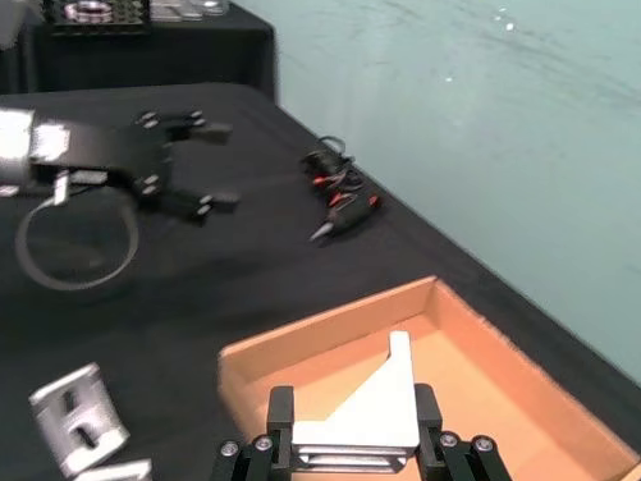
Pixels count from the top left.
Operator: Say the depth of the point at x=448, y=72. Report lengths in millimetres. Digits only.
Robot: 860
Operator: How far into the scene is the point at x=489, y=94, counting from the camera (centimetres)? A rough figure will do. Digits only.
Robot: 80
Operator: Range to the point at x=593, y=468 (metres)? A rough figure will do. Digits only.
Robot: 0.35
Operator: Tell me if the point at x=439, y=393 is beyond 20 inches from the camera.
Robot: Nope.
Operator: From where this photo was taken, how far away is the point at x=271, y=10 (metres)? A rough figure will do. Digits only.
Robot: 1.29
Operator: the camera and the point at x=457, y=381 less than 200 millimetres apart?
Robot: Nope.
